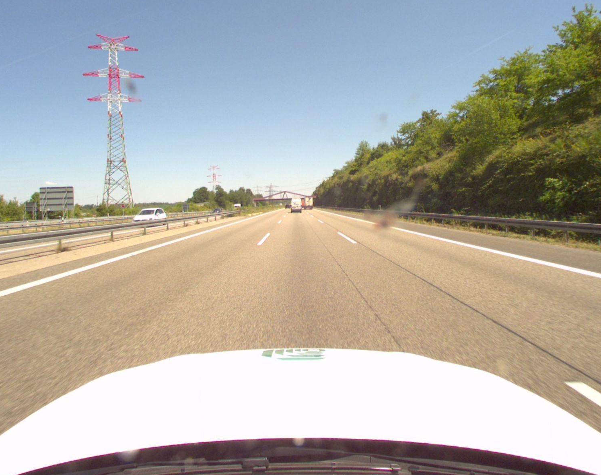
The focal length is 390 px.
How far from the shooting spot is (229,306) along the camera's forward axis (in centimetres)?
600

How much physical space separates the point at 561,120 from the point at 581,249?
14006mm

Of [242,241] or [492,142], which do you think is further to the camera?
[492,142]

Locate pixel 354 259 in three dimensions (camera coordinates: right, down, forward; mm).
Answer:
(1474, 549, 10898)

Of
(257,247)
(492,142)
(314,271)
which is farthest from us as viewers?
(492,142)

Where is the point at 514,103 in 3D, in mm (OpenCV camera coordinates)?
(15053, -9361, 27207)

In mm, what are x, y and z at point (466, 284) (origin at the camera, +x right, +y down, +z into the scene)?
(3045, 831, 7386)

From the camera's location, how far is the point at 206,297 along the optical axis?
6600mm

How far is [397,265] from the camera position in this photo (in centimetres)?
973

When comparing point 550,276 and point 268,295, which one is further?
point 550,276

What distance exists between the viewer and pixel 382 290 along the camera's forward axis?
6866 millimetres

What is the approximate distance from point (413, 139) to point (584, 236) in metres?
38.3

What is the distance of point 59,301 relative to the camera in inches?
250

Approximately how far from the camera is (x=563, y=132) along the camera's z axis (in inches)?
779

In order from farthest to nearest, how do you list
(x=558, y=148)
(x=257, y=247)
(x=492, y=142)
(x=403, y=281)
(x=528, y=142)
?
(x=492, y=142)
(x=528, y=142)
(x=558, y=148)
(x=257, y=247)
(x=403, y=281)

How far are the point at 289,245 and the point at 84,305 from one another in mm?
9319

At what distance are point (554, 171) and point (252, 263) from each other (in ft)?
54.9

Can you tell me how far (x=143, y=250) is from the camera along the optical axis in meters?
13.3

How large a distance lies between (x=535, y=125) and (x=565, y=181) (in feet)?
40.3

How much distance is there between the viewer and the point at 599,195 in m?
16.4

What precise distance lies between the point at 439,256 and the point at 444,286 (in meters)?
4.03

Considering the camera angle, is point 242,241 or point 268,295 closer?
point 268,295

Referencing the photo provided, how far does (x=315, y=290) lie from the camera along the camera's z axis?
700cm
